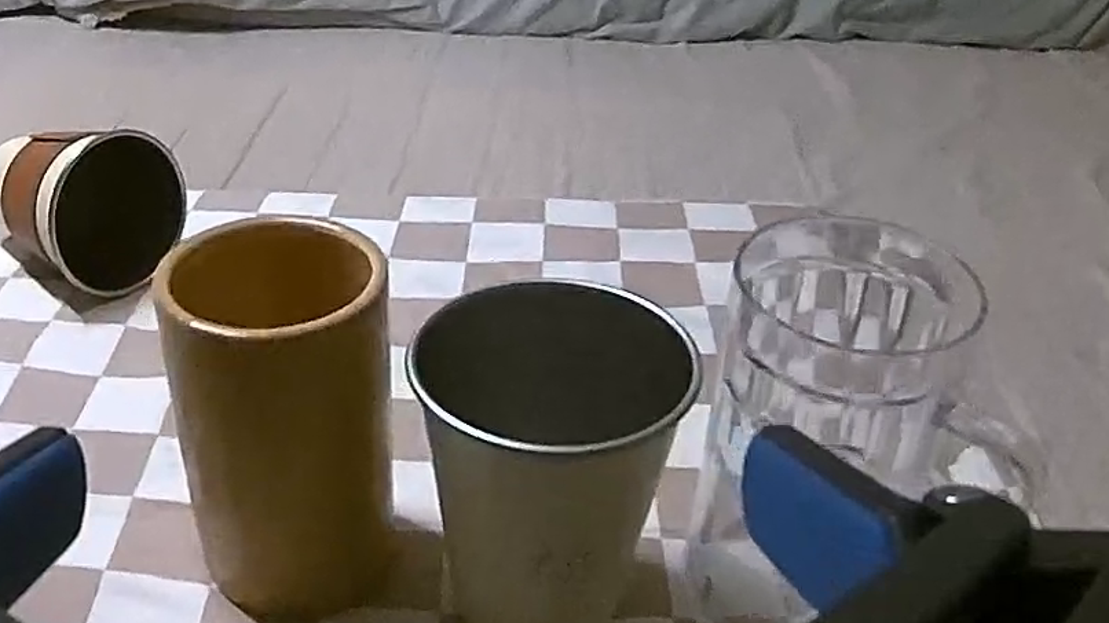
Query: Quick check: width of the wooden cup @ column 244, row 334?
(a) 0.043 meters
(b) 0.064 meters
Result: (b)
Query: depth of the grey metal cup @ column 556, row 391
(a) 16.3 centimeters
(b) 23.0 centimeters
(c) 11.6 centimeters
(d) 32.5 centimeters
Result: (d)
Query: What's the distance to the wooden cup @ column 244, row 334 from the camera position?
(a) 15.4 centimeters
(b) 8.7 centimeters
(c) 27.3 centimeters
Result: (c)
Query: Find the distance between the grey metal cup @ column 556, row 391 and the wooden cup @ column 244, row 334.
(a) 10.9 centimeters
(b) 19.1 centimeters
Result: (a)
